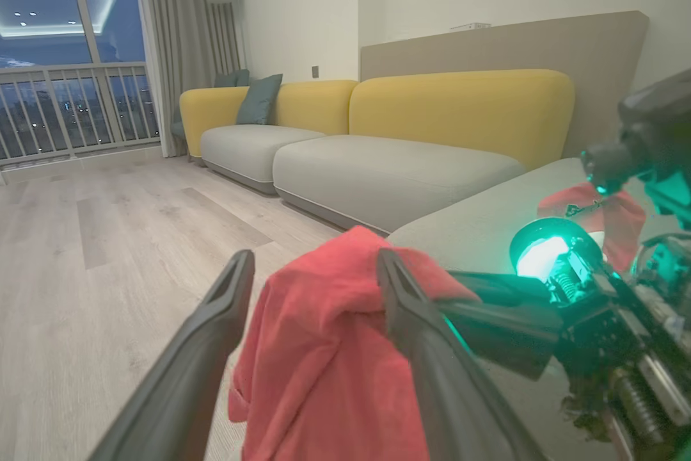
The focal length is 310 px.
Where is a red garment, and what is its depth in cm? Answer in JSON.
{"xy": [322, 391], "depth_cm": 12.8}
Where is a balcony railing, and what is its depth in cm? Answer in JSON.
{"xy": [54, 111], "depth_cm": 307.6}
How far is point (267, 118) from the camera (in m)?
2.679
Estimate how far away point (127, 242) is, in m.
1.542
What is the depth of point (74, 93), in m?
3.151
